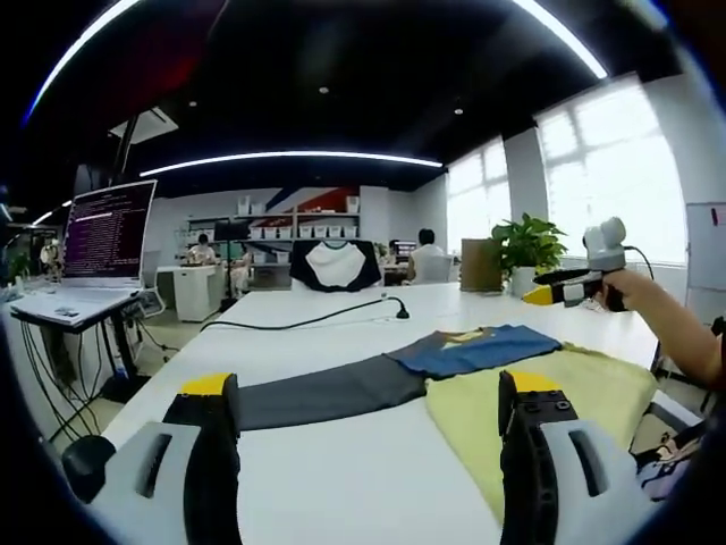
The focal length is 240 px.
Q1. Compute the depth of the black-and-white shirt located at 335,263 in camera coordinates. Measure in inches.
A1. The camera is 50 inches from the black-and-white shirt located at 335,263.

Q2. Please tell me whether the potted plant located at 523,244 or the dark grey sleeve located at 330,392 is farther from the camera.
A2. The potted plant is more distant.

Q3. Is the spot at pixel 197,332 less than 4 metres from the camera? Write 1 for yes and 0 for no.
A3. 1

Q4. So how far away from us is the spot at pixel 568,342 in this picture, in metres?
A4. Roughly 0.35 metres.

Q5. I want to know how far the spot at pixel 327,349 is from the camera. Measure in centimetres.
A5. Looks like 43 centimetres.

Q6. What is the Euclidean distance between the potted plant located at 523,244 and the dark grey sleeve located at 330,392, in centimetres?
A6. I'd say 97 centimetres.

